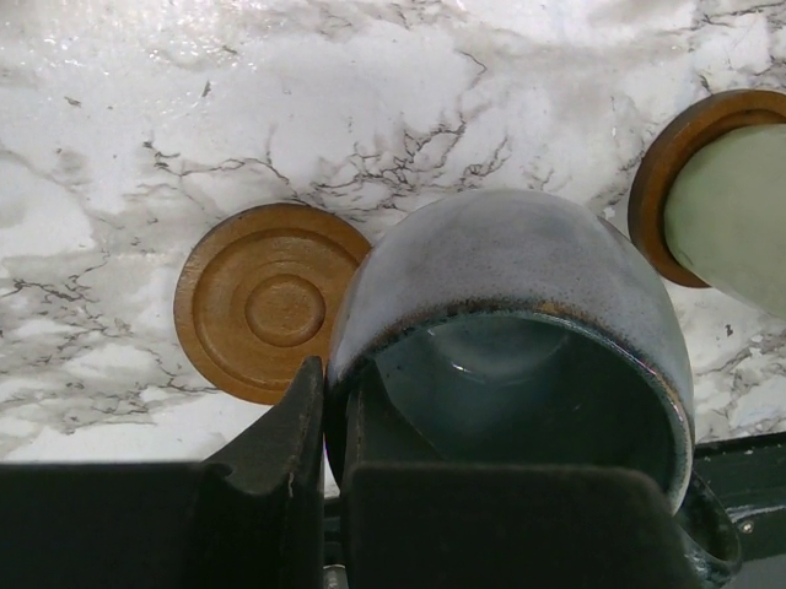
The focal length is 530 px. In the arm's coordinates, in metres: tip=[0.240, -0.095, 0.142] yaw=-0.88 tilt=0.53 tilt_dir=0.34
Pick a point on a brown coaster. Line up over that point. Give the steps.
Brown coaster: pixel (272, 264)
Spot straight below the gripper: (303, 250)
Offset right in the picture ≈ -0.016 m
Offset up in the picture ≈ -0.006 m
Picture right, in the arm's axes = (cos(yaw), sin(yaw)) = (cos(-0.88), sin(-0.88)) = (0.637, -0.771)
Picture up, in the arm's axes = (-sin(yaw), cos(yaw)) = (0.771, 0.637)
Move = offset right * picture right + offset up * picture up = -0.016 * (0.637, -0.771) + (-0.006) * (0.771, 0.637) = (-0.015, 0.009) m
Target = tip + move = (0.240, -0.095) + (-0.015, 0.009) = (0.225, -0.086) m
Length of the move = sqrt((-0.015)^2 + 0.009^2) = 0.017 m
Lined up before moving (within 0.02 m)? 0.017 < 0.02, so yes
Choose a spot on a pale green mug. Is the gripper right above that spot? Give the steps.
Pale green mug: pixel (775, 203)
Spot straight below the gripper: (303, 250)
Offset right in the picture ≈ 0.190 m
Offset up in the picture ≈ 0.030 m
Picture right, in the arm's axes = (cos(yaw), sin(yaw)) = (cos(-0.88), sin(-0.88)) = (0.637, -0.771)
Picture up, in the arm's axes = (-sin(yaw), cos(yaw)) = (0.771, 0.637)
Move = offset right * picture right + offset up * picture up = 0.190 * (0.637, -0.771) + 0.030 * (0.771, 0.637) = (0.144, -0.127) m
Target = tip + move = (0.240, -0.095) + (0.144, -0.127) = (0.384, -0.222) m
Length of the move = sqrt(0.144^2 + (-0.127)^2) = 0.192 m
Lined up (within 0.02 m)? 0.192 >= 0.02, so no
